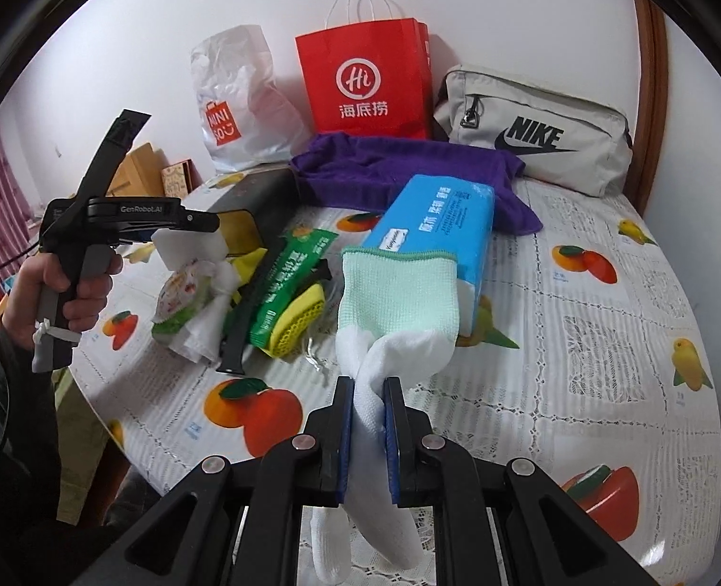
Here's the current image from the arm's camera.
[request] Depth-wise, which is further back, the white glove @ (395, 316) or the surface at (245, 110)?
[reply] surface at (245, 110)
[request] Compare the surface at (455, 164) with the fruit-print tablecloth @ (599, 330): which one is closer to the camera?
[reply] fruit-print tablecloth @ (599, 330)
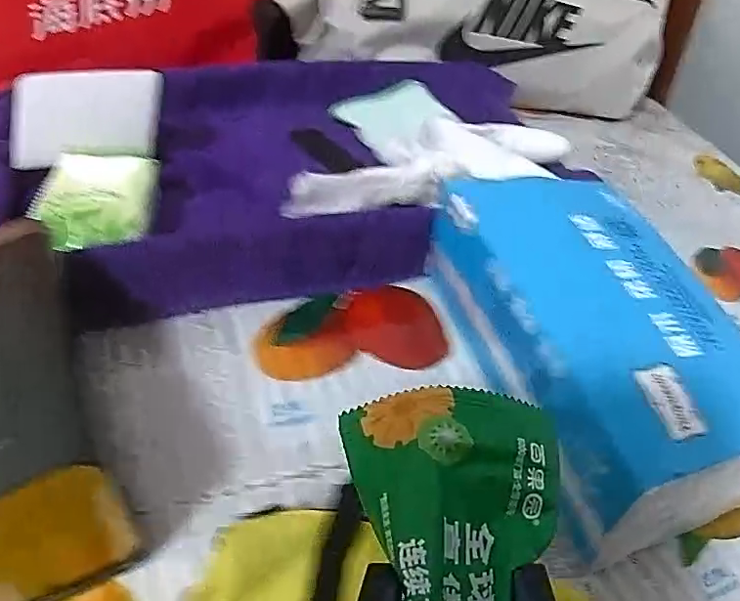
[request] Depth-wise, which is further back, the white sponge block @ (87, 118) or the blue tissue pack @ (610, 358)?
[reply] white sponge block
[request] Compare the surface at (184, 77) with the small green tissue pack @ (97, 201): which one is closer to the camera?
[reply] small green tissue pack @ (97, 201)
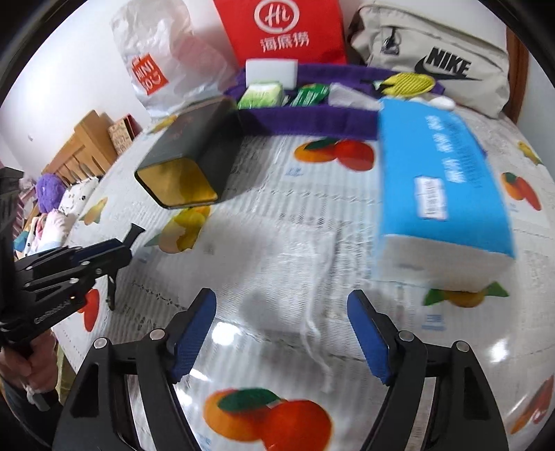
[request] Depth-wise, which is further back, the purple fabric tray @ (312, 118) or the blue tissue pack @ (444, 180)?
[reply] purple fabric tray
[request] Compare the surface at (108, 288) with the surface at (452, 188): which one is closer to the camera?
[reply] surface at (452, 188)
